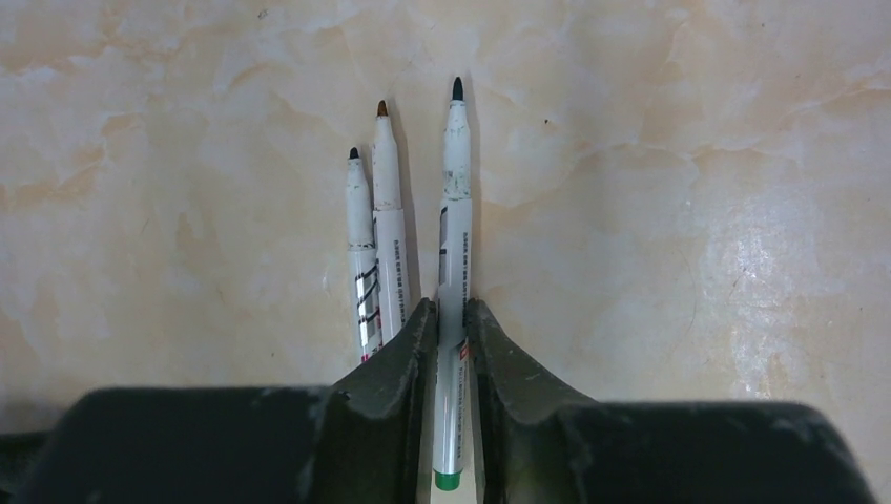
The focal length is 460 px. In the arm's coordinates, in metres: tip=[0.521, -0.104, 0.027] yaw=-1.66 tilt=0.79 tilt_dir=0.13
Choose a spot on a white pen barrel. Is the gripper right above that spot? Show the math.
White pen barrel: at (388, 219)
Where the gripper would land: (453, 310)
Offset right in the picture: about -0.022 m
Offset up in the picture: about 0.029 m
Picture right, in the arm's axes = (cos(yaw), sin(yaw)) = (cos(-1.66), sin(-1.66)) = (-0.089, -0.996)
Picture up, in the arm's axes = (-sin(yaw), cos(yaw)) = (0.996, -0.089)
Move = offset right * picture right + offset up * picture up = -0.022 * (-0.089, -0.996) + 0.029 * (0.996, -0.089) = (0.031, 0.019) m
Goal = tip + move = (0.521, -0.104) + (0.031, 0.019) = (0.552, -0.085) m
Length of the move = sqrt(0.031^2 + 0.019^2) = 0.036 m
Lined up (within 0.02 m)? 0.036 >= 0.02, so no
